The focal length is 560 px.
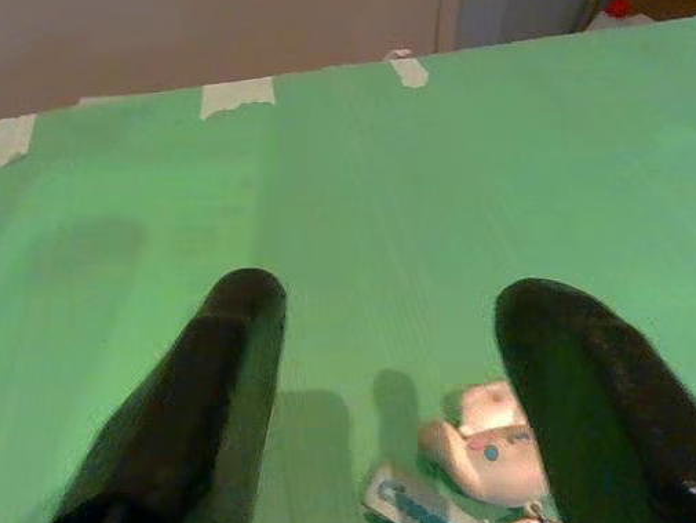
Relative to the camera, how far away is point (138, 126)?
332 mm

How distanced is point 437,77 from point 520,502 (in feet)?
0.829

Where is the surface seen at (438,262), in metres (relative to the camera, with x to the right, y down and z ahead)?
(0.041, 0.001, 0.254)

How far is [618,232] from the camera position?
0.259 m

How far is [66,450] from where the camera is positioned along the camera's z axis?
0.213 m

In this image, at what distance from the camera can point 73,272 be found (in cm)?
26.7

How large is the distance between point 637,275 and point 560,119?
11.1cm

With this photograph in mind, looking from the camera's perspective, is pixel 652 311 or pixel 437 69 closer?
pixel 652 311

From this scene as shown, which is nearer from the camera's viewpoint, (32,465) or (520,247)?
(32,465)

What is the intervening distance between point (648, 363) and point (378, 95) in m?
0.289

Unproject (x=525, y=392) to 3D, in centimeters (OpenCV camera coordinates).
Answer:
(3.0, 2.2, 9.4)

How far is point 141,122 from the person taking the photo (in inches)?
13.14

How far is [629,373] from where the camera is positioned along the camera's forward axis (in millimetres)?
68

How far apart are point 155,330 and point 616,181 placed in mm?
233

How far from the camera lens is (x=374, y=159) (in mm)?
301

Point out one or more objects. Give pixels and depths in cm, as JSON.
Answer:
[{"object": "white figure charm", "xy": [489, 451], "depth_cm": 18.5}]

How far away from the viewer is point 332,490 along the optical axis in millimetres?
194
